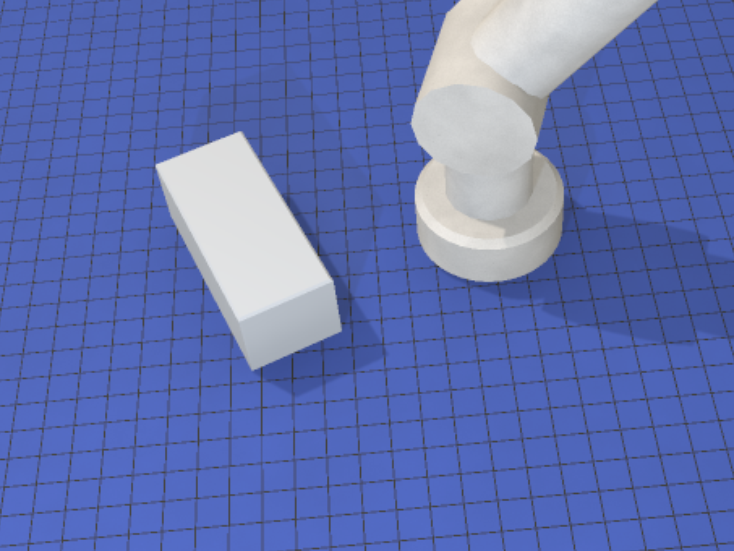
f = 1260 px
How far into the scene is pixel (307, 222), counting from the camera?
It's roughly 716 millimetres from the lens.

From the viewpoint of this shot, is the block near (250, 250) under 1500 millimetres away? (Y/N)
Y

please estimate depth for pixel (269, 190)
I'd estimate 672 millimetres.

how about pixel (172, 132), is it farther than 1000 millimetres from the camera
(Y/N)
N

